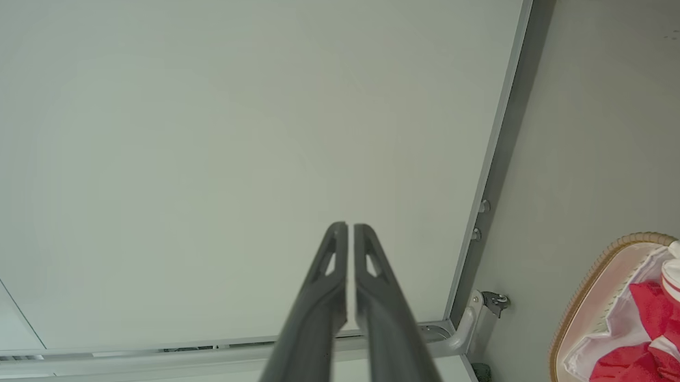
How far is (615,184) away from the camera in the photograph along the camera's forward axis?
52.6 centimetres

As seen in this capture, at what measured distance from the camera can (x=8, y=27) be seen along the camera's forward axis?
20.91 inches

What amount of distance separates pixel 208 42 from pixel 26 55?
30.4 cm

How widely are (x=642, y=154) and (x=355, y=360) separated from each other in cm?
74.3

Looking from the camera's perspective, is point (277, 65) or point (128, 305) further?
point (128, 305)

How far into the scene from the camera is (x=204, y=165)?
688 mm

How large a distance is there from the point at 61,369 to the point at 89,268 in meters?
0.310

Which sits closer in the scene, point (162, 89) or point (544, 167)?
point (162, 89)

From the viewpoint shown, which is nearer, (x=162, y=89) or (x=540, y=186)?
(x=162, y=89)

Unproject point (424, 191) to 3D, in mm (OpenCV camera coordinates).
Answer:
(196, 1, 787)

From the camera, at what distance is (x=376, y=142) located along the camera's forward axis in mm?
718

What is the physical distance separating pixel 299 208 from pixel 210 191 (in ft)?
0.645

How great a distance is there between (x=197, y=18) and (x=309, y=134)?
281 mm

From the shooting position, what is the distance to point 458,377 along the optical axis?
82.7cm

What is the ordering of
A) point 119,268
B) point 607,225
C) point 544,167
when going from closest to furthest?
point 607,225 < point 544,167 < point 119,268

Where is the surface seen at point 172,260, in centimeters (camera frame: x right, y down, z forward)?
(-39.4, 16.3, 78.0)

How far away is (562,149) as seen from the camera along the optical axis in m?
0.637

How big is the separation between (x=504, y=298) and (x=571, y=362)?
35.5cm

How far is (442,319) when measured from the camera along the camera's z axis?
39.88 inches

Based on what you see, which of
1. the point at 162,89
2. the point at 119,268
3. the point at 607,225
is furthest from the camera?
the point at 119,268

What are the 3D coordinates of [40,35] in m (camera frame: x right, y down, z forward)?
(-0.497, -0.260, 0.544)

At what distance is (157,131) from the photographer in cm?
64.3

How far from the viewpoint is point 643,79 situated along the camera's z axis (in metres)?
0.477
